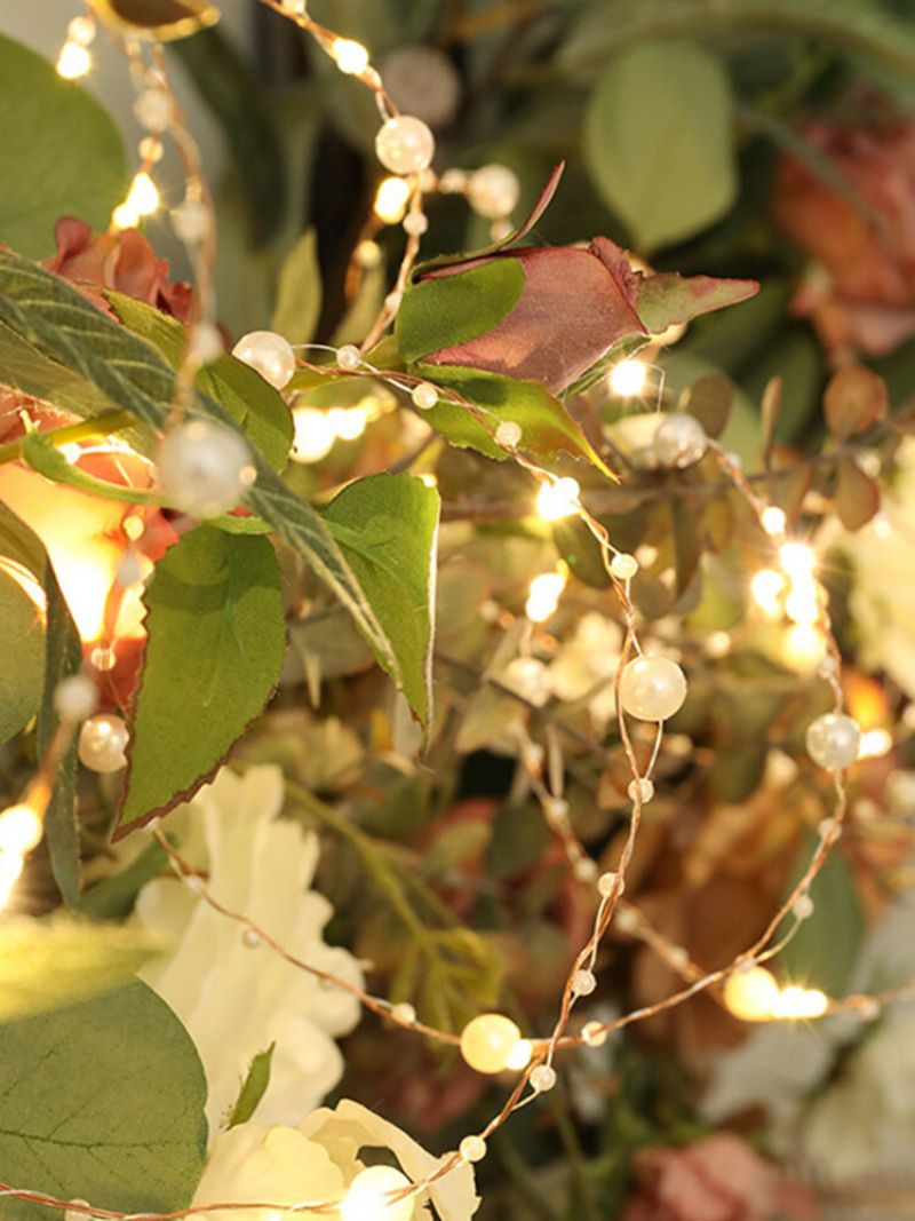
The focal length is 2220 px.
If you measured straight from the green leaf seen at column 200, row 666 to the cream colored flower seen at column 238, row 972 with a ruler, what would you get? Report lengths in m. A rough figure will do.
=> approx. 0.06 m
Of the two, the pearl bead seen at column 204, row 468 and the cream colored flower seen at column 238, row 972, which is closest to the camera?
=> the pearl bead
